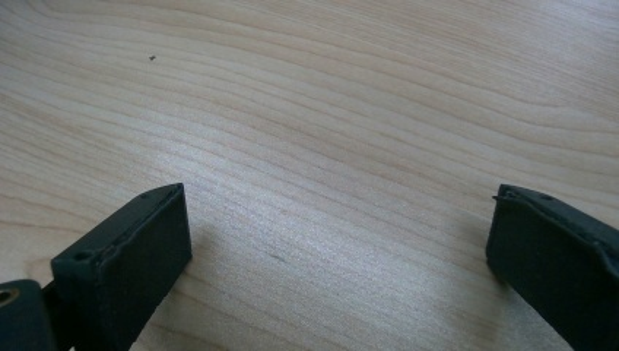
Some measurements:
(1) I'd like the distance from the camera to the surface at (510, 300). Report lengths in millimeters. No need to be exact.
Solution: 91 mm
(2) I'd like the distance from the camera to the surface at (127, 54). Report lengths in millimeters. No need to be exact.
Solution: 136 mm
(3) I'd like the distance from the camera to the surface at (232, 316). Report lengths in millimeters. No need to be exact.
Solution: 90 mm
